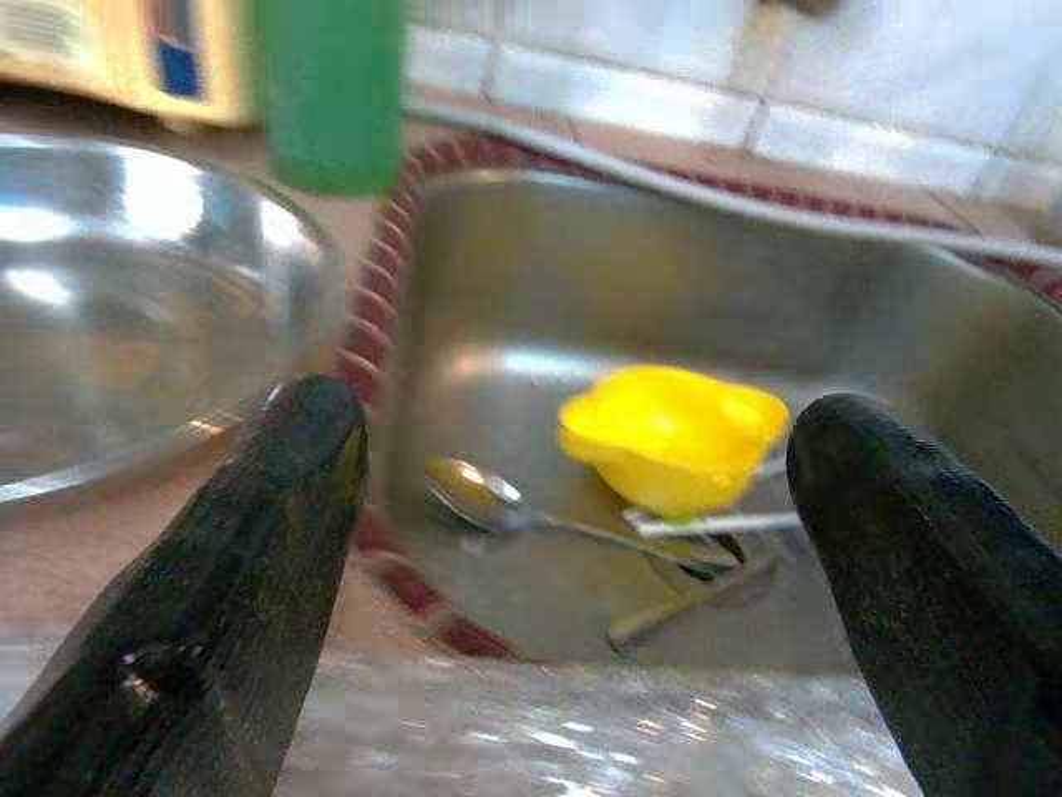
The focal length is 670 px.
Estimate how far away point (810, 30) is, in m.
0.436
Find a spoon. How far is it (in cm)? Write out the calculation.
Location: (473, 493)
Edge pixels: (427, 480), (711, 572)
Apparent size = sqrt((711 - 427)**2 + (572 - 480)**2) = 299 px
Real size ~ 17.1 cm
Depth = focal length * real size / apparent size = 670 * 17.1 / 299 = 38.3 cm
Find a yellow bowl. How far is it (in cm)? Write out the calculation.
Location: (676, 439)
Edge pixels: (560, 415), (758, 464)
Apparent size = sqrt((758 - 560)**2 + (464 - 415)**2) = 204 px
Real size ~ 11.6 cm
Depth = focal length * real size / apparent size = 670 * 11.6 / 204 = 38.1 cm
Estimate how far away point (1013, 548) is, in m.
0.066
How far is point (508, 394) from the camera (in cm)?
43.4
